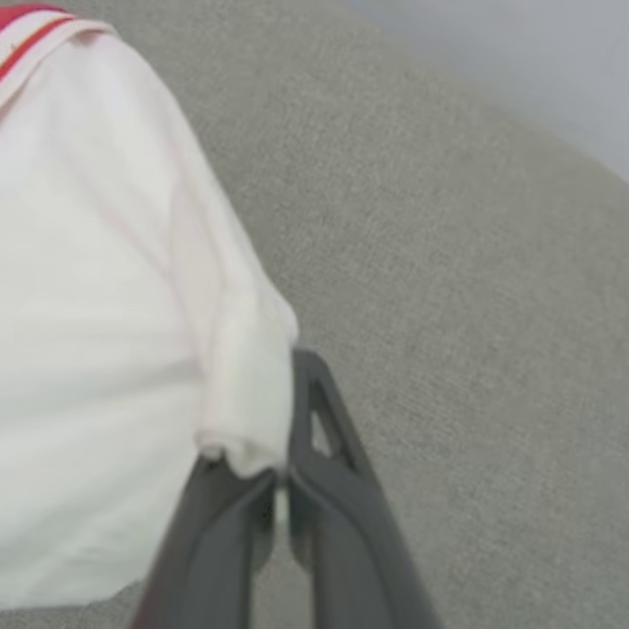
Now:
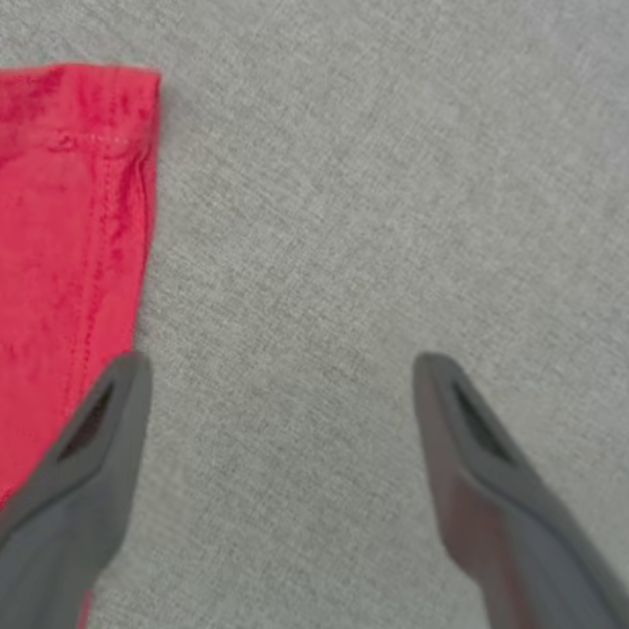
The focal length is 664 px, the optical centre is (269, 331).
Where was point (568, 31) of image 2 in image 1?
[356, 201]
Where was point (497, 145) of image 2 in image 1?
[303, 302]
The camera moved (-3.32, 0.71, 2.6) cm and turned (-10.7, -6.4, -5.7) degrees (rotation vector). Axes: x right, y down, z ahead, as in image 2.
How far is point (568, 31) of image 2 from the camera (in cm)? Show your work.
Match in image 1: (356, 201)
Lens distortion: small
Without the rotation = (356, 201) rotated by (10.7, 6.4, 5.7) degrees = (460, 75)
Disparity in x = 460 - 568 = -108 px
Pixels from centre = 460 - 269 = 191 px
Depth = (focal length · move right - pixels from centre · move ahead) / disparity = (664 · (-3.32) - 191 · 2.6) / (-108) = (-2204.48 - 496.6) / (-108) = -2701.08 / (-108) = 25.0 cm
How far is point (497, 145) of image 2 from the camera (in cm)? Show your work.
Match in image 1: (303, 302)
Lens distortion: small
Without the rotation = (303, 302) rotated by (10.7, 6.4, 5.7) degrees = (389, 182)
Disparity in x = 389 - 497 = -108 px
Pixels from centre = 389 - 269 = 120 px
Depth = (focal length · move right - pixels from centre · move ahead) / disparity = (664 · (-3.32) - 120 · 2.6) / (-108) = (-2204.48 - 312) / (-108) = -2516.48 / (-108) = 23.3 cm
